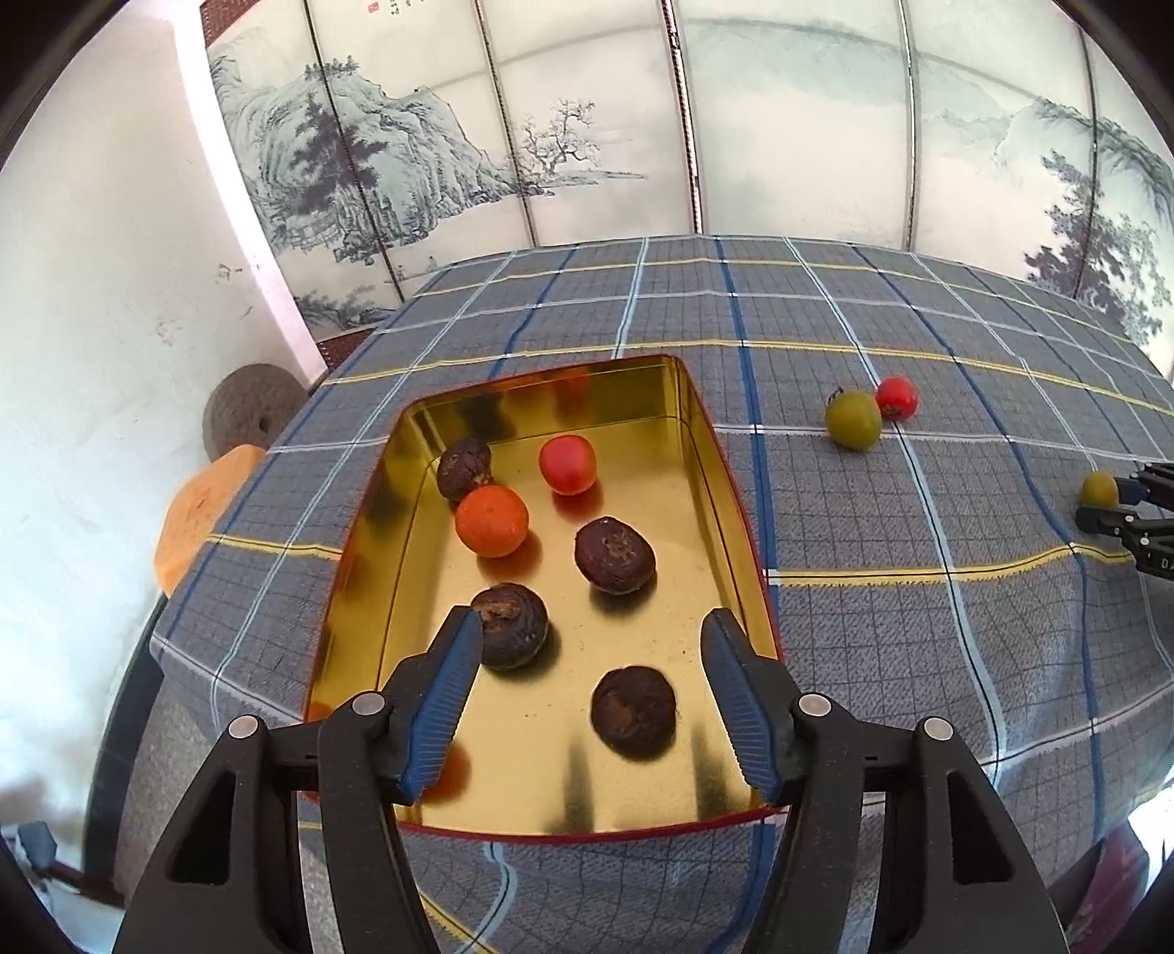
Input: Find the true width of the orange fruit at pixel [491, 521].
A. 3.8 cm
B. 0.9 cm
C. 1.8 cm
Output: A. 3.8 cm
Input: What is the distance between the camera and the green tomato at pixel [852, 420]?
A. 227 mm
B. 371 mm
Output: A. 227 mm
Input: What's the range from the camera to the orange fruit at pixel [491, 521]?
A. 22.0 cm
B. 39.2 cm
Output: A. 22.0 cm
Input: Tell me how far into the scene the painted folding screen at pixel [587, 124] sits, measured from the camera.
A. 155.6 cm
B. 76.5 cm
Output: B. 76.5 cm
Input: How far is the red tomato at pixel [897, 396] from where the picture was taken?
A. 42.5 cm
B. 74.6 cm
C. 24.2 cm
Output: C. 24.2 cm
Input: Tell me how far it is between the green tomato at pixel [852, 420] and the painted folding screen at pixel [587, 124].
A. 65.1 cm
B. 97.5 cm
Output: B. 97.5 cm
